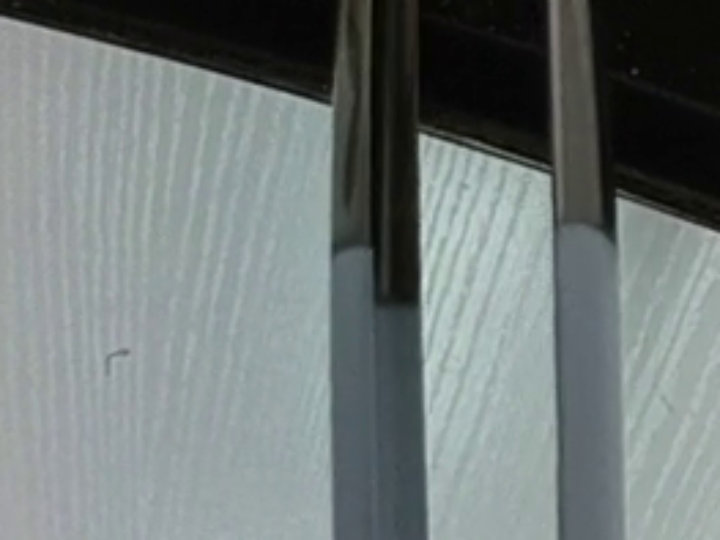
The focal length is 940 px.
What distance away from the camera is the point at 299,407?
213 mm

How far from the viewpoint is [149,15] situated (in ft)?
0.515

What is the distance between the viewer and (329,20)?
164mm

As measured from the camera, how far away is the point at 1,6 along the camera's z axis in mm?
158

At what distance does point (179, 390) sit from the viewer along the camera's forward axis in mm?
217

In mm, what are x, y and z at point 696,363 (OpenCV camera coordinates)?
(71, 19, 190)

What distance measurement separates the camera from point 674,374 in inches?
7.54

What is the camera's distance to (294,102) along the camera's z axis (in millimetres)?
183

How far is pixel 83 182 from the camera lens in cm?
19.8

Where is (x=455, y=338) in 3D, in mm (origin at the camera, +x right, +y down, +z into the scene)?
(20, 14, 198)

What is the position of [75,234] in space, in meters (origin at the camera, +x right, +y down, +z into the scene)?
(-0.063, -0.008, 0.204)

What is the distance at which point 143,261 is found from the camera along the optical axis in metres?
0.204
